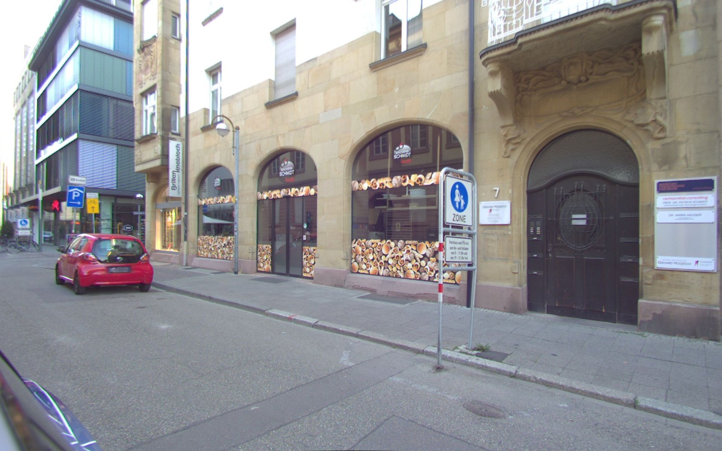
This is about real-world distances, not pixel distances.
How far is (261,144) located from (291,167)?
57.1 inches

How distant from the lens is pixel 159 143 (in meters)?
14.9

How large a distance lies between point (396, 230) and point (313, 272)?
12818mm

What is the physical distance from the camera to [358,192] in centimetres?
950

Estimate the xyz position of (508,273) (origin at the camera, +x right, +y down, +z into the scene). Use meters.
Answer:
(2.64, 0.83, 6.47)

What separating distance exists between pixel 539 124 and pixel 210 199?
1255 centimetres

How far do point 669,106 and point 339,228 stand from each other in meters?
6.42

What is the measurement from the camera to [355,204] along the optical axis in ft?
30.5

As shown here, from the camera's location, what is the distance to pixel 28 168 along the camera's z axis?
41.6 meters

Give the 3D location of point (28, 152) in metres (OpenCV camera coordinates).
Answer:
(-36.28, -7.73, 41.68)

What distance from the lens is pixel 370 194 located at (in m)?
9.87

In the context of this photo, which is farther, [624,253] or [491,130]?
[491,130]

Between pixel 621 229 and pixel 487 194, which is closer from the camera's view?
pixel 621 229

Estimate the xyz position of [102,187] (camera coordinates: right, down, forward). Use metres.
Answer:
(-17.90, -2.53, 26.52)

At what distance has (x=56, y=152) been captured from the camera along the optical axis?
29.5m

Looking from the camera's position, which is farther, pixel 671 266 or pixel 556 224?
pixel 556 224

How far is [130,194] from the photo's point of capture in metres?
27.3

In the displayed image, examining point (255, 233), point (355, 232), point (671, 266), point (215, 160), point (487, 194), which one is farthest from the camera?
point (487, 194)

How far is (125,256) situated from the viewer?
959cm

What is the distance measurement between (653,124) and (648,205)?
1081 mm

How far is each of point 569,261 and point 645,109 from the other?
7.84 ft

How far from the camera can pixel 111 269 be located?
905 centimetres

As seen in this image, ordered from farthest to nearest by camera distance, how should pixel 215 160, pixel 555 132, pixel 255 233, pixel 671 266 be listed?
pixel 215 160 > pixel 255 233 > pixel 555 132 > pixel 671 266
